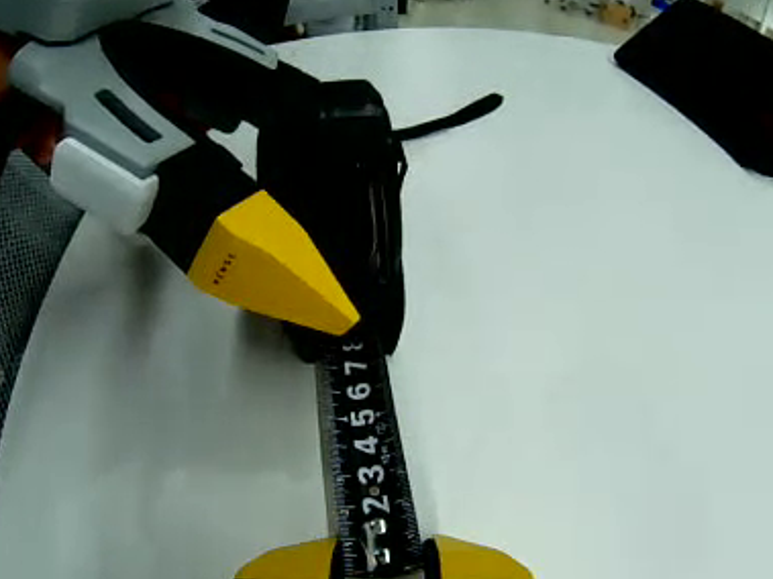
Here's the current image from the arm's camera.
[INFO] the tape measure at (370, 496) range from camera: 0.11 m.
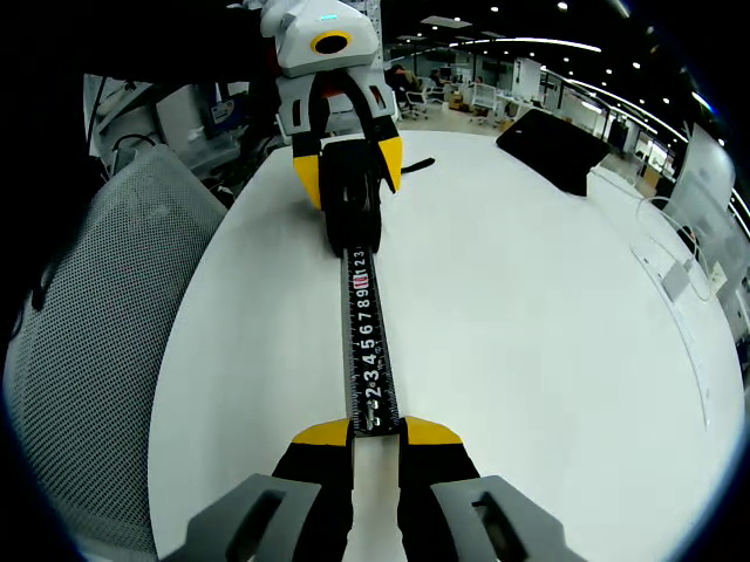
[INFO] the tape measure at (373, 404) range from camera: 0.12 m.
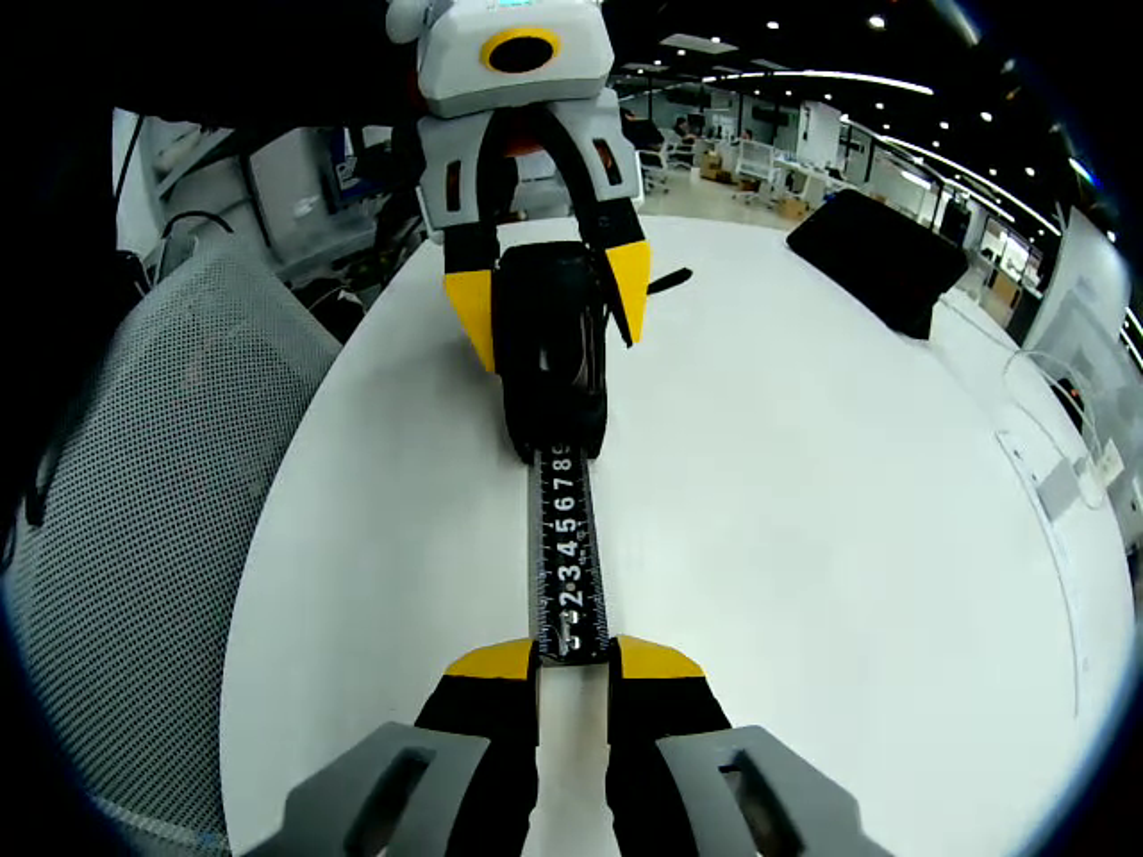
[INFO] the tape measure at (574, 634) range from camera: 0.12 m.
